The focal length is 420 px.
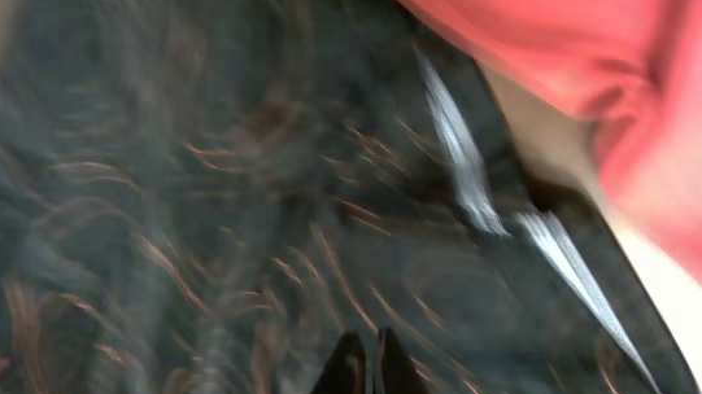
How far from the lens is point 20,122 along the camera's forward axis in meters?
0.267

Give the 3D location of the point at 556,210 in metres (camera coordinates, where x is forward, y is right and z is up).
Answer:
(0.166, 0.083, -0.005)

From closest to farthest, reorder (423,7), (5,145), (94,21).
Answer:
(423,7), (94,21), (5,145)

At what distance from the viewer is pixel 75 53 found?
23.5 cm

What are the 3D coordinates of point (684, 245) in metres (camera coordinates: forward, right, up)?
(0.145, 0.120, -0.017)

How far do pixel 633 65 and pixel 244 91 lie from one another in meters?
0.159

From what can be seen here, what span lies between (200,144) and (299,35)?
0.081m

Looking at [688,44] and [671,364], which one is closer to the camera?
[688,44]

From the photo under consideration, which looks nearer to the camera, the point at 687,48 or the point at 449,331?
the point at 687,48

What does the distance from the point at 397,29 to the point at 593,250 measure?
0.119 metres

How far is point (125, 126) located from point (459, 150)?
0.185 meters

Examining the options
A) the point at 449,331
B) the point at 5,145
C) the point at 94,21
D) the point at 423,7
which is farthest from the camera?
the point at 5,145

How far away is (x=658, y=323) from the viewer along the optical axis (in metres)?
0.162

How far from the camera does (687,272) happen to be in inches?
5.93

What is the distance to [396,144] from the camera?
18.4 centimetres

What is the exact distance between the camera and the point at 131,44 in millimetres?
219

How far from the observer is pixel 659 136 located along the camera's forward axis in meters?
0.135

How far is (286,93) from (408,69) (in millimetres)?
58

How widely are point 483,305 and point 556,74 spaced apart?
10.5 centimetres

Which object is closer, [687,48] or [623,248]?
[687,48]

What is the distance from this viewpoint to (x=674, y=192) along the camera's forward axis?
13.9 centimetres

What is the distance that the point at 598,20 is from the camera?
0.457 ft

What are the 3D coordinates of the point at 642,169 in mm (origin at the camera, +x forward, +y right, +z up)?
(140, 100, 10)
